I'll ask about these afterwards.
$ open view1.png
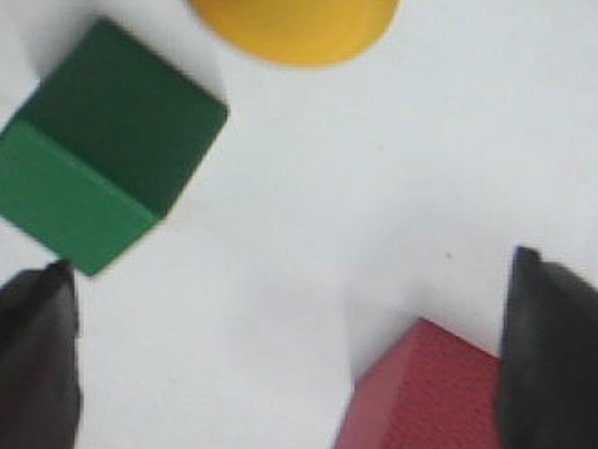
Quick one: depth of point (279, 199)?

27.7 cm

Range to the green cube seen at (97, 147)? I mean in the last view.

22.6 cm

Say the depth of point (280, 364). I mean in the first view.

34.3 cm

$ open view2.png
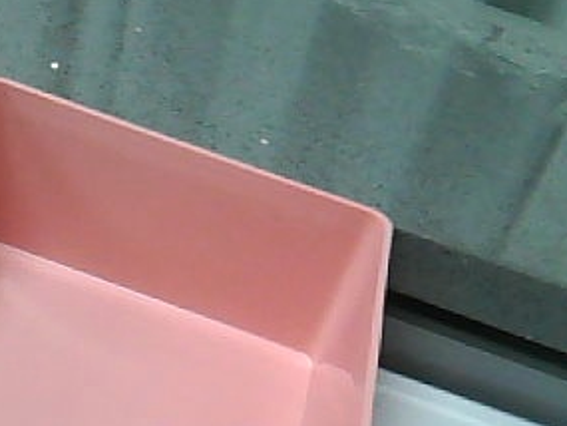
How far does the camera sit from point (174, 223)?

54.0 cm

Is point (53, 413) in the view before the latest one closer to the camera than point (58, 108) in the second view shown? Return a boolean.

true

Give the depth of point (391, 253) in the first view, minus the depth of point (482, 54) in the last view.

-63.5 cm

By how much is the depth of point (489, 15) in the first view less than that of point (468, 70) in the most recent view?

64.9 cm

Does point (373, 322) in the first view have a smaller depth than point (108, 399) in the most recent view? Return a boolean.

true

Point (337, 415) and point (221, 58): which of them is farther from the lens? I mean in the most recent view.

point (221, 58)

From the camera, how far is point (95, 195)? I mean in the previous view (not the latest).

22.7 cm

